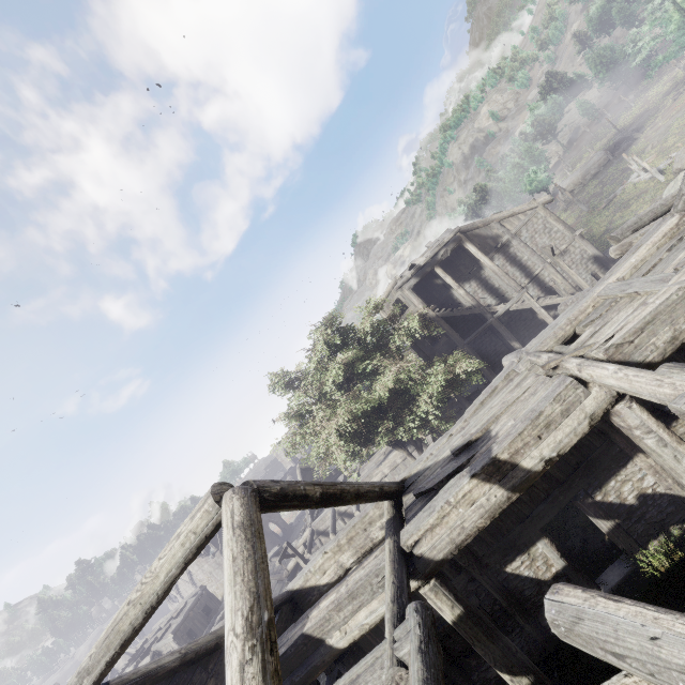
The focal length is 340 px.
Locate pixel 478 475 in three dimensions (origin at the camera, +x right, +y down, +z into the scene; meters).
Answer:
(2.45, 2.39, 6.14)

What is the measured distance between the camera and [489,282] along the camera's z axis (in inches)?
901

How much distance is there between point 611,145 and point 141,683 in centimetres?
6872

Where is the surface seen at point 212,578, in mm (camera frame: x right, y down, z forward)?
(-15377, 27907, 40500)

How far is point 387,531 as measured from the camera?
7.17 metres

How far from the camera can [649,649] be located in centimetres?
225

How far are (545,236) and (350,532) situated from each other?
21.7 m

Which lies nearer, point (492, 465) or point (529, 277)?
point (492, 465)

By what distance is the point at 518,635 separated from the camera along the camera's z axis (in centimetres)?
897

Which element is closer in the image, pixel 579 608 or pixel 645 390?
pixel 579 608

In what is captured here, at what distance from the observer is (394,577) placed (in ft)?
19.1

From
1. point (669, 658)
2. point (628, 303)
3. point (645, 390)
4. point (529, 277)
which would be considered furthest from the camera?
point (529, 277)

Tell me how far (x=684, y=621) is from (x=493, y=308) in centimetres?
2038

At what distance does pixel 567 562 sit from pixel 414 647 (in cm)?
677

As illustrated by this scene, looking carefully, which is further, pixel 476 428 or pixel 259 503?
pixel 476 428

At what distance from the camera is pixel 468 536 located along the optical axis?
20.3 feet

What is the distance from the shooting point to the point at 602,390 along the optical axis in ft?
19.2

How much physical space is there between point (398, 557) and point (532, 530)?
4525 millimetres

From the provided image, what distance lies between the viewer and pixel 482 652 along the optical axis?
639cm

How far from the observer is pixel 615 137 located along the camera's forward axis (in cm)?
5253

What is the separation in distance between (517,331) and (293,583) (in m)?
20.0

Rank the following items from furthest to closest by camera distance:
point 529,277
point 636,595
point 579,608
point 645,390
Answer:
point 529,277, point 636,595, point 645,390, point 579,608

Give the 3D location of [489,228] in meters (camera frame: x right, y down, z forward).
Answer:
(9.74, -7.55, 22.67)
